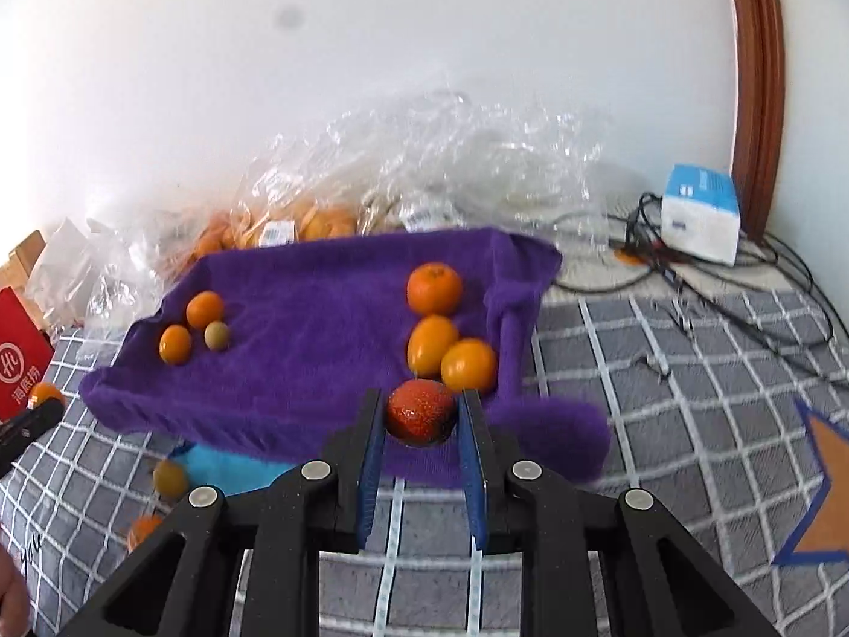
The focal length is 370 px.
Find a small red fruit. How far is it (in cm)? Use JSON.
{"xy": [421, 405], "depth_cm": 10.8}
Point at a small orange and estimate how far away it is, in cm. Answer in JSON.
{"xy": [435, 287], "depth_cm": 27.0}
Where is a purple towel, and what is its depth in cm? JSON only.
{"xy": [321, 320], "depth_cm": 30.7}
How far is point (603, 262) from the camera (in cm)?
32.2
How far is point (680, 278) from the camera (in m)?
0.274
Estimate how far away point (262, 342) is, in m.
0.294
